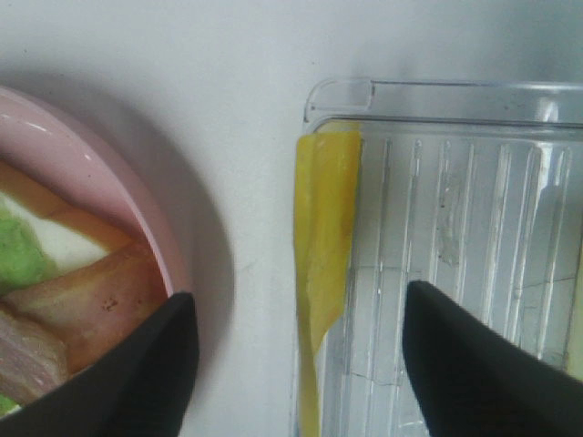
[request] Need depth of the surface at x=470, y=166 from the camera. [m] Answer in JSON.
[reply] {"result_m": 0.182}
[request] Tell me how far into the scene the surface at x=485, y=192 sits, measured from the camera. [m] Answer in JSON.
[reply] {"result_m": 0.183}
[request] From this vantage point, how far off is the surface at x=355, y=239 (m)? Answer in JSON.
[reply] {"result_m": 0.196}
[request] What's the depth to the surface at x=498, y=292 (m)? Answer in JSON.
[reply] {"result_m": 0.189}
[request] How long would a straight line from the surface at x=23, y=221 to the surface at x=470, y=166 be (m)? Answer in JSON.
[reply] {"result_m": 0.186}
